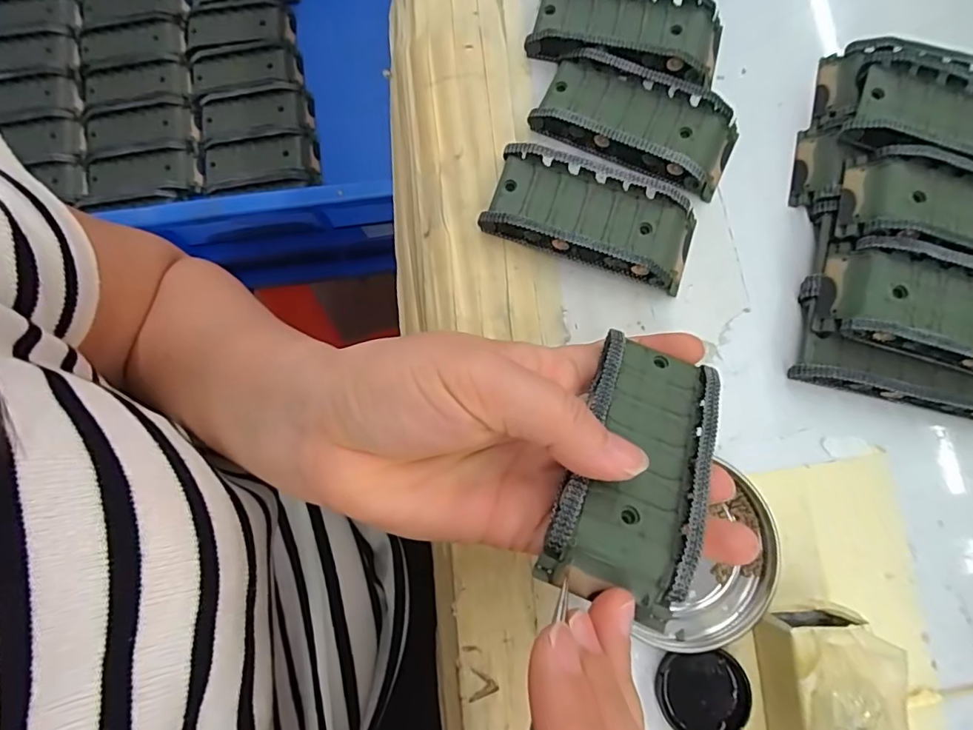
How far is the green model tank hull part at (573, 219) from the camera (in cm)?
24.6
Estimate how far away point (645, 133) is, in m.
0.252
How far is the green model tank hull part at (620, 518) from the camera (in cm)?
17.7
